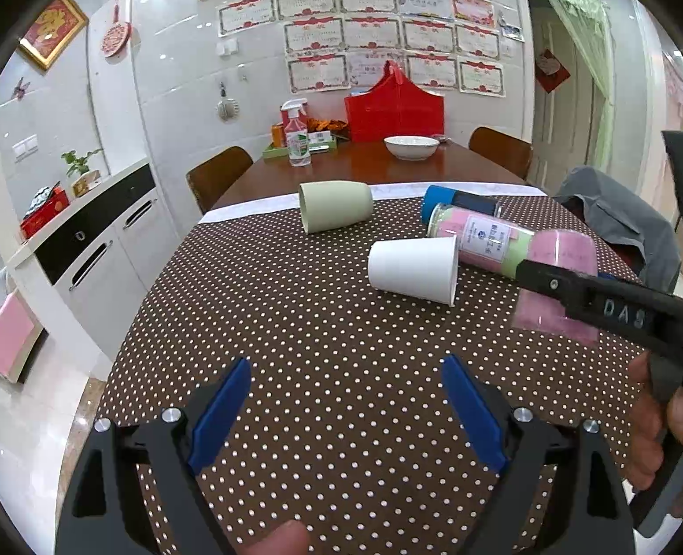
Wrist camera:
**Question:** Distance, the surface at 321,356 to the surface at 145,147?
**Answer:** approx. 1.575 metres

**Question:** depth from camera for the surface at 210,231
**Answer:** approx. 0.488 metres

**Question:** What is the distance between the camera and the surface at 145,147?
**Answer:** approx. 1.082 metres

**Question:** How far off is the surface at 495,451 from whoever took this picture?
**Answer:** approx. 0.058 metres

